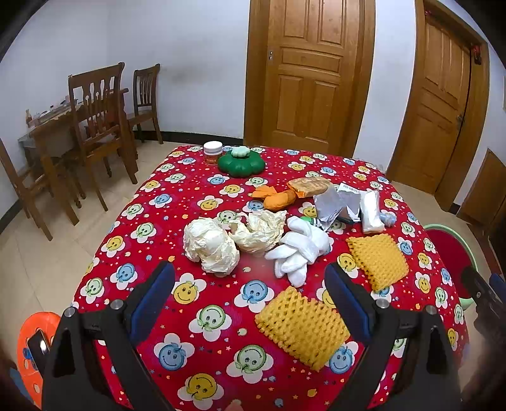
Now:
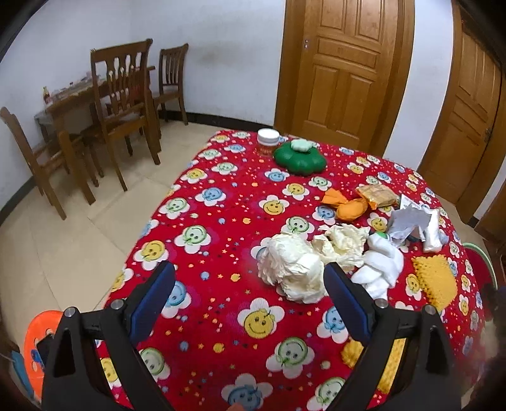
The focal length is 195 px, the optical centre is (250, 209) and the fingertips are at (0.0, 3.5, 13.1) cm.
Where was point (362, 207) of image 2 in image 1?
[287, 197]
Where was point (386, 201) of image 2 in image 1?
[318, 190]
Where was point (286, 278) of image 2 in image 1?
[200, 252]
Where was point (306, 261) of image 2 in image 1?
[210, 235]
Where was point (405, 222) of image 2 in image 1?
[334, 205]
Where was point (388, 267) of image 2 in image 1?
[303, 244]
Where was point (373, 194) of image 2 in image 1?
[303, 185]
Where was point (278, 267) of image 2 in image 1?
[190, 242]
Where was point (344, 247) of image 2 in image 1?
[257, 228]
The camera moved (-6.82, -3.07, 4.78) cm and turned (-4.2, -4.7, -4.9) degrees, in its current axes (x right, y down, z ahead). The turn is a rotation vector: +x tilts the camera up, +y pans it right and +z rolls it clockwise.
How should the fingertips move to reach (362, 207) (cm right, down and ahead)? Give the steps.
Match in image 1: (287, 197)
Lens distortion: too large to triangulate
Estimated depth ≈ 22.7 cm
Right of the camera ≈ 14.7 cm
Down from the camera ≈ -0.2 cm
Offset = (right, down, depth) - fingertips = (14.7, -0.2, 22.7) - (0.0, 3.5, 13.1) = (14.7, -3.7, 9.6) cm
Between the fingers? no
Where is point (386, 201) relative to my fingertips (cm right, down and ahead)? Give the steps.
Match in image 1: (318, 190)
Lens distortion: too large to triangulate
Estimated depth ≈ 24.9 cm
Right of the camera ≈ 21.1 cm
Down from the camera ≈ -1.2 cm
Offset = (right, down, depth) - fingertips = (21.1, -1.2, 24.9) - (0.0, 3.5, 13.1) = (21.1, -4.7, 11.8) cm
Between the fingers? no
